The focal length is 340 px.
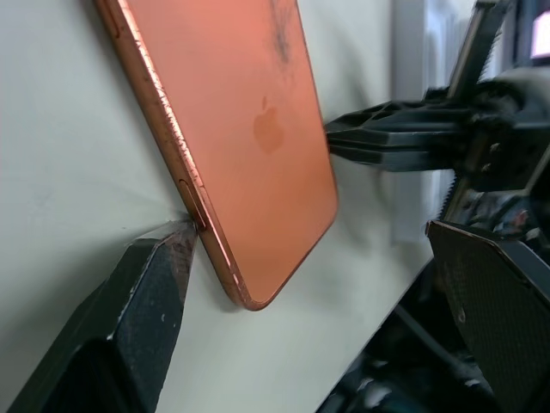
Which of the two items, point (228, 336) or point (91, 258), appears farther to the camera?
point (228, 336)

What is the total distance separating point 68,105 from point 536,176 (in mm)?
176

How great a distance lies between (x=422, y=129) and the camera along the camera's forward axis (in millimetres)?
138

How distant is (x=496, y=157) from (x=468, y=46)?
0.051m

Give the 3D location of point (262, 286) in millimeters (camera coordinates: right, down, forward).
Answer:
(-4, 26, 113)

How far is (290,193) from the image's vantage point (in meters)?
0.123

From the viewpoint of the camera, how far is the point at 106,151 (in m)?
0.083

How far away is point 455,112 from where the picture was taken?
0.473ft

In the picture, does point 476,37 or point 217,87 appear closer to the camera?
point 217,87

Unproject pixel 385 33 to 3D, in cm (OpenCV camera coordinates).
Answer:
(6.3, -10.1, 19.4)

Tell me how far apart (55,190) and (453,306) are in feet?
0.329

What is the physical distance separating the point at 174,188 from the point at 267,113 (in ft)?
0.127

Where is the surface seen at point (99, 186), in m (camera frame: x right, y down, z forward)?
(-0.043, -0.005, 0.083)

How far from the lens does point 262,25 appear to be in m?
0.104

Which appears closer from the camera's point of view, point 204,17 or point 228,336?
point 204,17

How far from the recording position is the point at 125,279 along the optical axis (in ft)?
0.208

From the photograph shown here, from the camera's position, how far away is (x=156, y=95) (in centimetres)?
8.0

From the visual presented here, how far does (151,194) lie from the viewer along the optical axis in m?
0.093

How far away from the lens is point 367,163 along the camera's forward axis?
141mm

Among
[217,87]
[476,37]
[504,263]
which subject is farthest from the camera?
[476,37]

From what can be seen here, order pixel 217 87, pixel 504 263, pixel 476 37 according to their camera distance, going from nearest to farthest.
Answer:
pixel 504 263 → pixel 217 87 → pixel 476 37

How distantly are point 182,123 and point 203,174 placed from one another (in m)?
0.014
